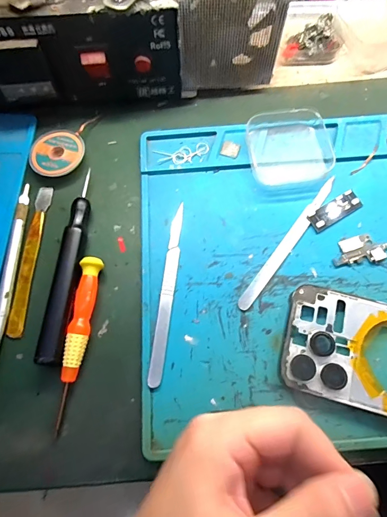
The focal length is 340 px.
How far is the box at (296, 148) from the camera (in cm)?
27.6
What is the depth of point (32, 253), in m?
0.255
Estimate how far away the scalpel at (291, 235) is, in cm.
25.4
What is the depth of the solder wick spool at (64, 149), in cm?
28.4
